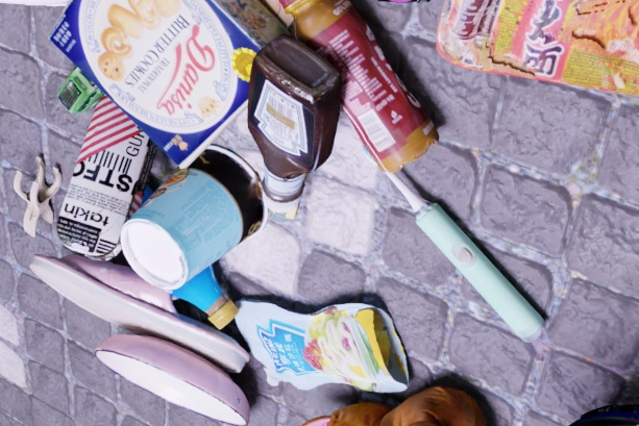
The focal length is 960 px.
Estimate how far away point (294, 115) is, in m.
0.791
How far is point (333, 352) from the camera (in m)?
0.963
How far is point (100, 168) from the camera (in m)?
0.907
